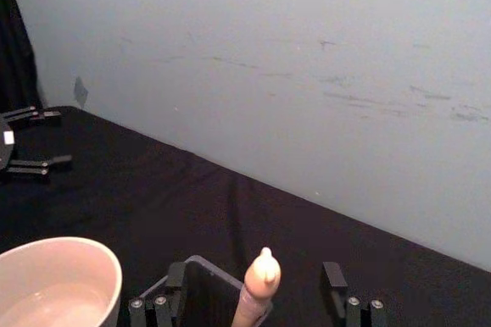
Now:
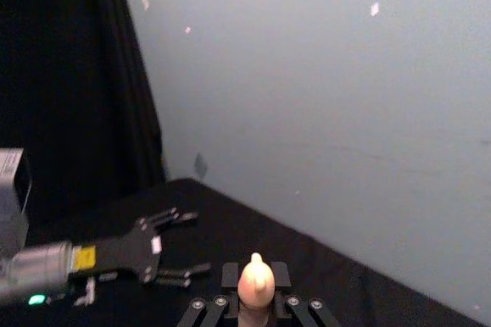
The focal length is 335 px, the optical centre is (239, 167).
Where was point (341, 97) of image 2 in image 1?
[211, 4]
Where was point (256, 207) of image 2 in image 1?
[139, 130]
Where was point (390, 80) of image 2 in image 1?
out of view
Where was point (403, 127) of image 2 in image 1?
[263, 32]
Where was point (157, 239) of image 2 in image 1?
[10, 132]
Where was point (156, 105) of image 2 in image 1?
[24, 22]
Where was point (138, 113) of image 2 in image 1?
[1, 30]
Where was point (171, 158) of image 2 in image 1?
[48, 86]
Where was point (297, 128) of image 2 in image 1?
[172, 40]
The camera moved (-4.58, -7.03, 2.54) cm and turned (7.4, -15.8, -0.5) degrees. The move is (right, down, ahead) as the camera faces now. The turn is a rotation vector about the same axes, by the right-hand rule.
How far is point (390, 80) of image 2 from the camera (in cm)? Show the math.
Same point in image 1: out of view, so can't triangulate
Depth by eye ~ 39.2 cm
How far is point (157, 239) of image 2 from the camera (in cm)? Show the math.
Same point in image 1: (10, 132)
Lens distortion: small
Corrected for the turn = (10, 132) rotated by (-7.4, 15.8, 0.5) degrees = (127, 176)
Parallax in y = 176 - 239 = -63 px
Pixels from centre = 176 - 167 = 9 px
Depth = (focal length * move down - pixels from centre * move ahead) / parallax = (335 * (-7.03) - 9 * 2.54) / (-63) = (-2355.05 - 22.86) / (-63) = -2377.91 / (-63) = 37.7 cm
